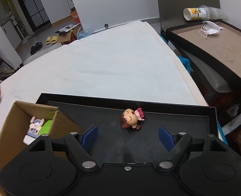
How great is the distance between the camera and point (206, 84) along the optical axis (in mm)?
288

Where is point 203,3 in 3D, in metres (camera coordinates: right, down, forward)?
(0.407, -0.471, 0.428)

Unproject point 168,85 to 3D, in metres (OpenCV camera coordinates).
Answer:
(0.103, -0.027, 0.269)

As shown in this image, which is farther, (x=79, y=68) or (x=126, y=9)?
(x=126, y=9)

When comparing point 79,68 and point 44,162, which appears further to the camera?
point 79,68

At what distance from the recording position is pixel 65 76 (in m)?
0.37

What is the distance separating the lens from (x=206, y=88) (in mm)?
293

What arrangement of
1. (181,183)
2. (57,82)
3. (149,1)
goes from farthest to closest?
(149,1), (57,82), (181,183)

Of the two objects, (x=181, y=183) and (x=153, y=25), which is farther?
(x=153, y=25)

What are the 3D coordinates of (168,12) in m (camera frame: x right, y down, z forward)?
(0.210, -0.381, 0.468)

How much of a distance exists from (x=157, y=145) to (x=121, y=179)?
0.17 meters

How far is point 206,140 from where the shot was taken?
0.238ft

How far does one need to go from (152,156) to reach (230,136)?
0.51m

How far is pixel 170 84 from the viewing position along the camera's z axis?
26.9cm

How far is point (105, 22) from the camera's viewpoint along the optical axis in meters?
1.25

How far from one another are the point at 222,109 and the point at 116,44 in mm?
499

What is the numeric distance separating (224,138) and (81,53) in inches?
18.33

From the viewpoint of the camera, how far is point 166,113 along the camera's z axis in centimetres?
23.1

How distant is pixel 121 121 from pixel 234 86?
0.29 m

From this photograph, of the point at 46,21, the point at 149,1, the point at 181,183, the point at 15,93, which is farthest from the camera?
the point at 46,21

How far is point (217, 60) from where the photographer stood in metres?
0.25

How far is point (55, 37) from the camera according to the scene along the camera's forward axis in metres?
1.55

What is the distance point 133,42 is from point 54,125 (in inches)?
13.31
